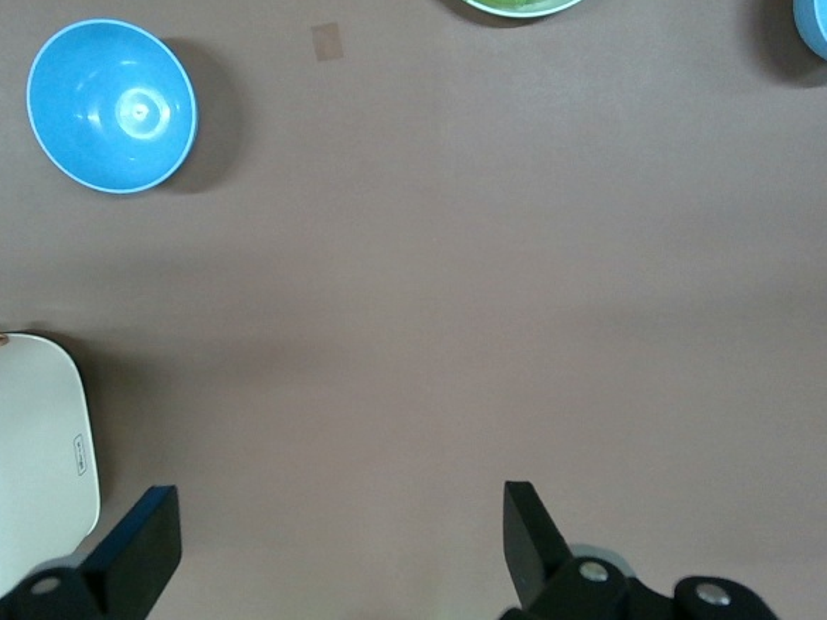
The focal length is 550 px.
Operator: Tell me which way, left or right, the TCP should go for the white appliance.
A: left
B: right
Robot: A
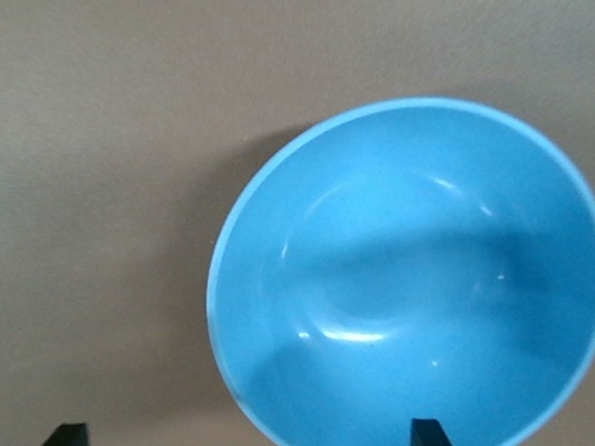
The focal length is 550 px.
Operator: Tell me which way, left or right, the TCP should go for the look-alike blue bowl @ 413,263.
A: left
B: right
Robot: B
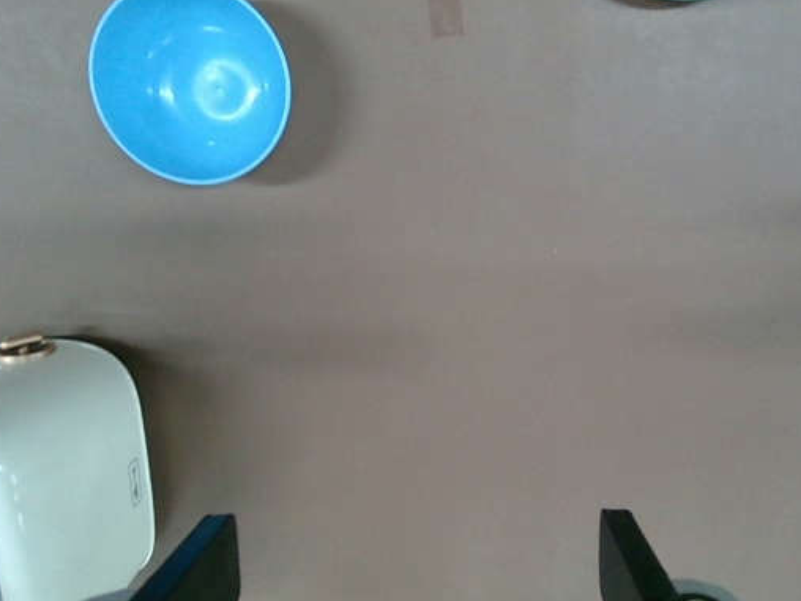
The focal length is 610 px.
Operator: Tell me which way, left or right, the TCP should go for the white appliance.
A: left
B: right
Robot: A
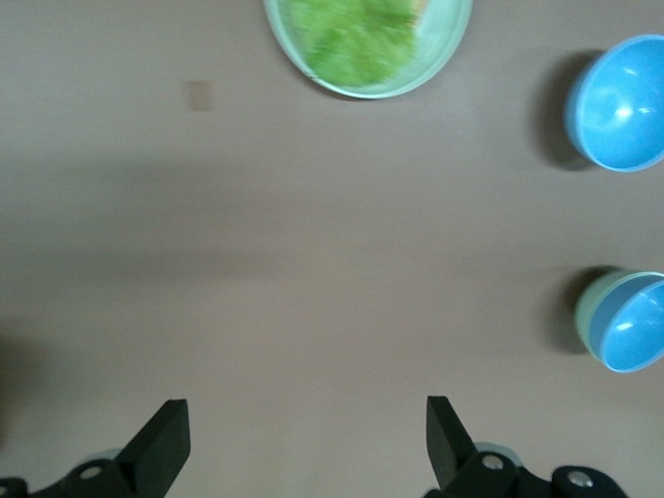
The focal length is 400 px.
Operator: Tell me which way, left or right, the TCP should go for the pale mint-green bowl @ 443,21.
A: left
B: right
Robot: B
